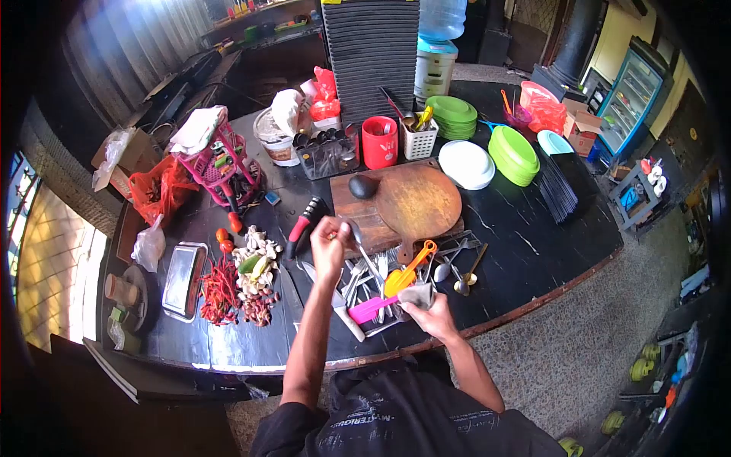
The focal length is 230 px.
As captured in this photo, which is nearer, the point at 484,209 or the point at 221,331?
the point at 221,331

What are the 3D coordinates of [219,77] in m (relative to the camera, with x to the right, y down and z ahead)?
(-1.352, -1.359, 1.478)

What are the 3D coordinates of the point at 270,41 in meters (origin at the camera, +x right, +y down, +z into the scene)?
(-1.076, -2.064, 1.811)

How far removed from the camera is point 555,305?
126.5 centimetres

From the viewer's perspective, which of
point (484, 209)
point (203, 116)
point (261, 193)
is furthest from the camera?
point (261, 193)

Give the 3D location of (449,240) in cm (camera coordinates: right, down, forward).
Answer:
(24.6, 3.9, 67.3)

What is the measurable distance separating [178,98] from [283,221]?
1.550m

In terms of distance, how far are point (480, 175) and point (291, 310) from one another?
2.450ft

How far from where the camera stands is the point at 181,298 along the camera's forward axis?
588 millimetres

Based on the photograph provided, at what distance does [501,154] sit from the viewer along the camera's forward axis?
0.743m

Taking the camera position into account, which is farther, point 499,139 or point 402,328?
point 499,139

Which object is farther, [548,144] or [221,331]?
[548,144]

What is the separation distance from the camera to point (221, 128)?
538 mm

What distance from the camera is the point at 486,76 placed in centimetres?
241.2

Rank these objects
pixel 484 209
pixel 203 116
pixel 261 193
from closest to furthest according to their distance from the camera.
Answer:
1. pixel 203 116
2. pixel 484 209
3. pixel 261 193

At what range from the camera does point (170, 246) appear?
72.7 centimetres

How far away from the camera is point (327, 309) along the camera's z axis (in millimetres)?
414

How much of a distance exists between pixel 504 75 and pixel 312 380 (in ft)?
13.103

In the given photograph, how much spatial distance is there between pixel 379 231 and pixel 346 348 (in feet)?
1.111

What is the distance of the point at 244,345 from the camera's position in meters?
0.553

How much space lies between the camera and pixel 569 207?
57.6 cm

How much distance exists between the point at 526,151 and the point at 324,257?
2.585ft

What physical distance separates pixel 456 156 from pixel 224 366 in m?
1.045
